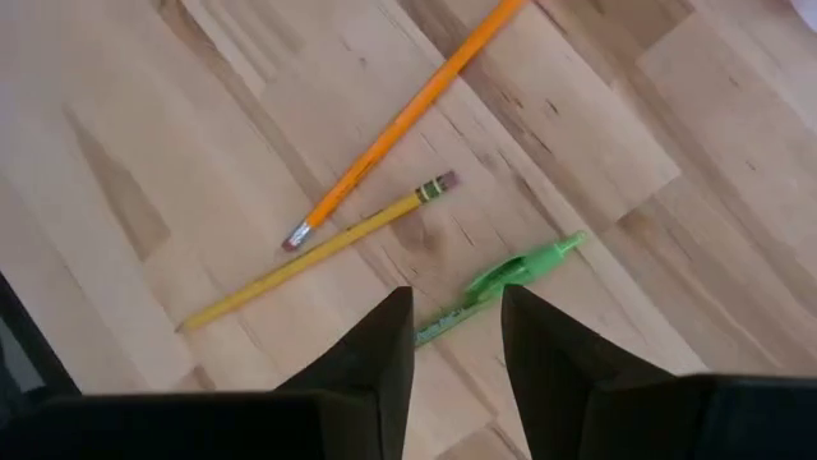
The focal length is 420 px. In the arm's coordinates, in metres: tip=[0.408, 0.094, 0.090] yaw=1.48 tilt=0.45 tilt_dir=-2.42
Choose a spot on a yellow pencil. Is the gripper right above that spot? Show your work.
Yellow pencil: pixel (435, 187)
Spot straight below the gripper: (502, 259)
Error right in the picture ≈ -0.031 m
Error up in the picture ≈ 0.033 m
Picture right, in the arm's axes = (cos(yaw), sin(yaw)) = (cos(1.48), sin(1.48)) = (0.091, 0.996)
Picture up, in the arm's axes = (-sin(yaw), cos(yaw)) = (-0.996, 0.091)
Move = error right * picture right + error up * picture up = -0.031 * (0.091, 0.996) + 0.033 * (-0.996, 0.091) = (-0.036, -0.028) m
Target = tip + move = (0.408, 0.094) + (-0.036, -0.028) = (0.372, 0.066) m
Length of the move = sqrt((-0.036)^2 + (-0.028)^2) = 0.046 m
Lined up (within 0.02 m)? 0.046 >= 0.02, so no
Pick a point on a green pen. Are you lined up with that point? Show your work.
Green pen: pixel (534, 263)
Spot straight below the gripper: (502, 259)
Error right in the picture ≈ 0.014 m
Error up in the picture ≈ -0.001 m
Picture right, in the arm's axes = (cos(yaw), sin(yaw)) = (cos(1.48), sin(1.48)) = (0.091, 0.996)
Picture up, in the arm's axes = (-sin(yaw), cos(yaw)) = (-0.996, 0.091)
Move = error right * picture right + error up * picture up = 0.014 * (0.091, 0.996) + (-0.001) * (-0.996, 0.091) = (0.002, 0.014) m
Target = tip + move = (0.408, 0.094) + (0.002, 0.014) = (0.410, 0.108) m
Length of the move = sqrt(0.002^2 + 0.014^2) = 0.014 m
Lined up (within 0.02 m)? 0.014 < 0.02, so yes
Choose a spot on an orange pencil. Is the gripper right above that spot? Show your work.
Orange pencil: pixel (443, 81)
Spot straight below the gripper: (502, 259)
Error right in the picture ≈ -0.027 m
Error up in the picture ≈ 0.082 m
Picture right, in the arm's axes = (cos(yaw), sin(yaw)) = (cos(1.48), sin(1.48)) = (0.091, 0.996)
Picture up, in the arm's axes = (-sin(yaw), cos(yaw)) = (-0.996, 0.091)
Move = error right * picture right + error up * picture up = -0.027 * (0.091, 0.996) + 0.082 * (-0.996, 0.091) = (-0.084, -0.019) m
Target = tip + move = (0.408, 0.094) + (-0.084, -0.019) = (0.324, 0.075) m
Length of the move = sqrt((-0.084)^2 + (-0.019)^2) = 0.086 m
Lined up (within 0.02 m)? 0.086 >= 0.02, so no
